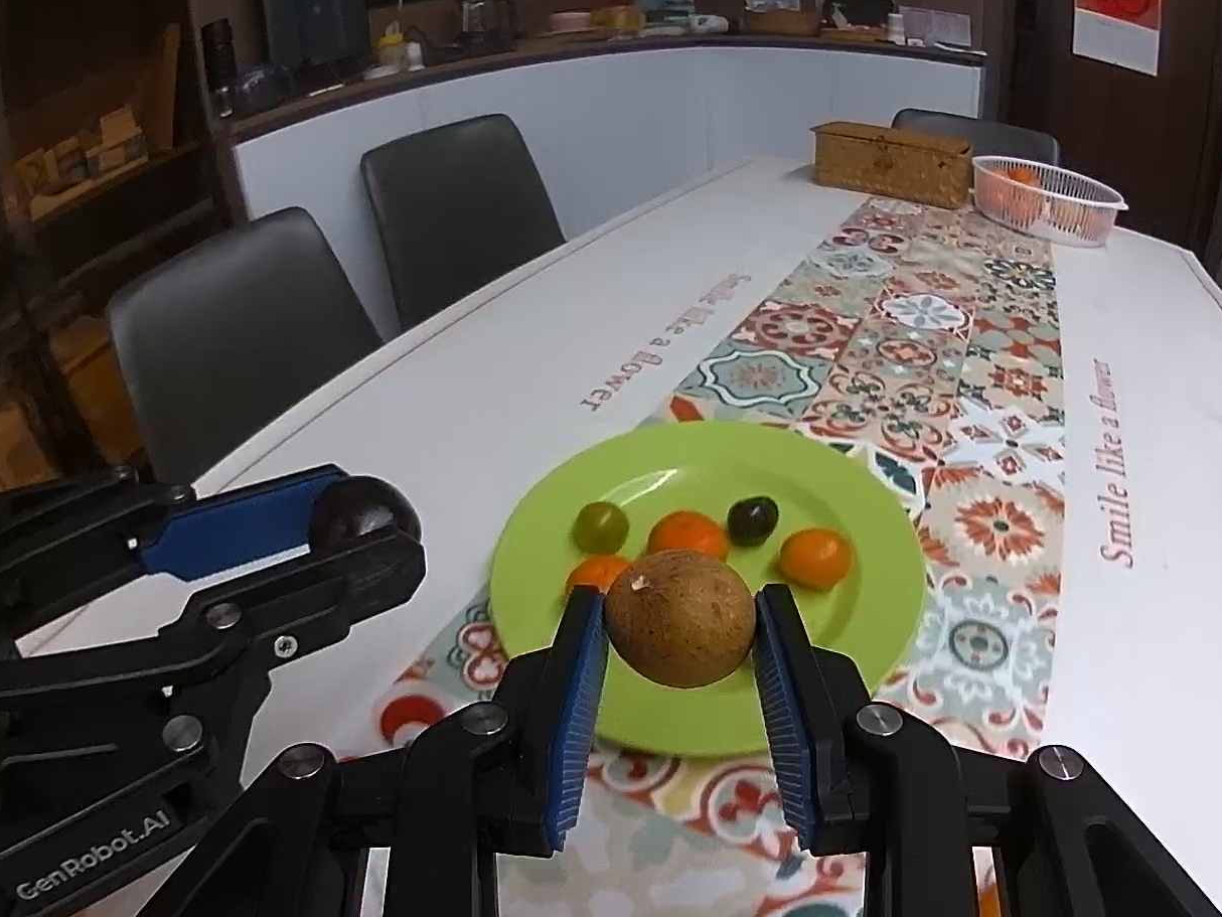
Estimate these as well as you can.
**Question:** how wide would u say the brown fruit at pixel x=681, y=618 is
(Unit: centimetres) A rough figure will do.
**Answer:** 3 cm

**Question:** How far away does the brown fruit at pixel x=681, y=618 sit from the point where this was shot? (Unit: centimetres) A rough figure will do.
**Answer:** 10 cm

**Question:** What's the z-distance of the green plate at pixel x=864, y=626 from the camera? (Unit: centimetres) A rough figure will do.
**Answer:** 27 cm

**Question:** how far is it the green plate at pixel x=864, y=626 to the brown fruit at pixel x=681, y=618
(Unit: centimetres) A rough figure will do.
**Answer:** 20 cm

